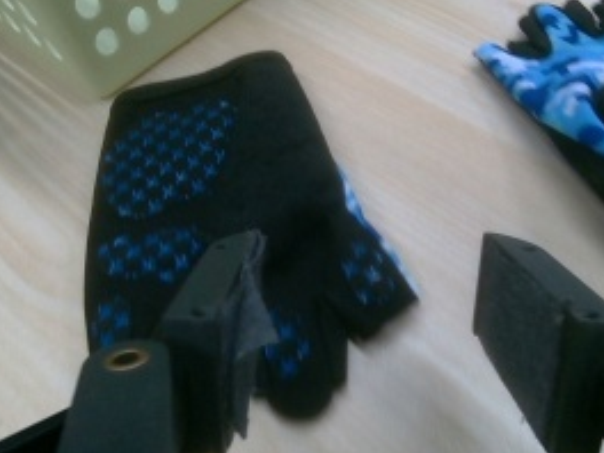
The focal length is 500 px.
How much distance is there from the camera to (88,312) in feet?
0.475

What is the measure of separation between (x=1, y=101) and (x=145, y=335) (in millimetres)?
140

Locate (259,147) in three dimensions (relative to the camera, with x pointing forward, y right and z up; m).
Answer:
(0.166, -0.014, 0.026)

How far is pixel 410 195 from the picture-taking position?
0.164 meters

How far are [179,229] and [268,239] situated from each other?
2.9 centimetres

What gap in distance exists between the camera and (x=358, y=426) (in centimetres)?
12.8

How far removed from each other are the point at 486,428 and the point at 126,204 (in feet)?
0.408

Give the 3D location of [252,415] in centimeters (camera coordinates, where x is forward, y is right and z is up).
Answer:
(13.3, -1.3, -5.1)

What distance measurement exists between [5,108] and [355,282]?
0.537 feet

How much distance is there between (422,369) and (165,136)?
0.114 metres

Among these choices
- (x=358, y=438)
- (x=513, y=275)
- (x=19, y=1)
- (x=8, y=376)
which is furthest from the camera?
(x=19, y=1)

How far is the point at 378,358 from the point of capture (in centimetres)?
13.7

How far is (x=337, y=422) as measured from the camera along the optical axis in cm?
12.9

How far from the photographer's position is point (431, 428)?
0.412 ft

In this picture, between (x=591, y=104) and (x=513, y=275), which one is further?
(x=591, y=104)

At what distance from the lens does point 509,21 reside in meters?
0.203

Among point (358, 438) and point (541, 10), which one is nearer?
point (358, 438)

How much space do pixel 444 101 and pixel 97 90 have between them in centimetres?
13.3

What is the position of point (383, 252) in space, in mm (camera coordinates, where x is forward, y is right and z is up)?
(146, 24, -8)

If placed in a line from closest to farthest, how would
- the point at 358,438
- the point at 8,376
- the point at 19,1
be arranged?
the point at 358,438
the point at 8,376
the point at 19,1

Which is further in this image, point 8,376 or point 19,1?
point 19,1

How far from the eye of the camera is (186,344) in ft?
0.231

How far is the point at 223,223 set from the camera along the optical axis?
0.502 feet
